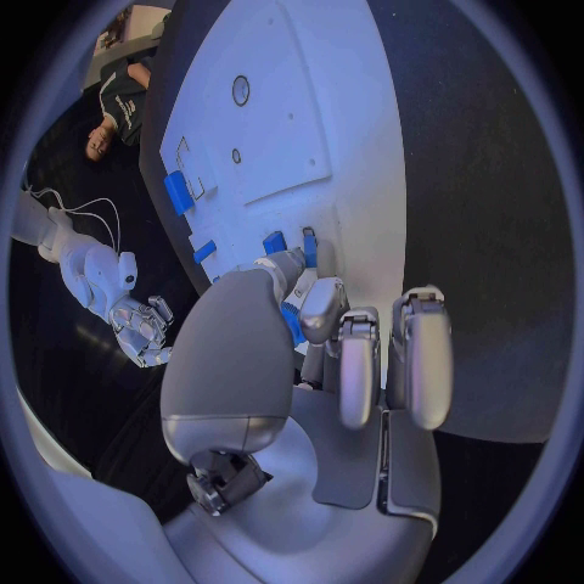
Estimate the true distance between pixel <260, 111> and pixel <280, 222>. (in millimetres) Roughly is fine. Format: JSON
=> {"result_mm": 82}
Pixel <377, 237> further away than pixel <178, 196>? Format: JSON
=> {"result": false}
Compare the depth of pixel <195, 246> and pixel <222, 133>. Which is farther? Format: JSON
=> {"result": "pixel <195, 246>"}
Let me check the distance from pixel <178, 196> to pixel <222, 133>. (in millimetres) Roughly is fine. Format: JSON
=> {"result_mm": 150}
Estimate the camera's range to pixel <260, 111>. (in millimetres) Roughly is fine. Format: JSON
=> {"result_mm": 98}
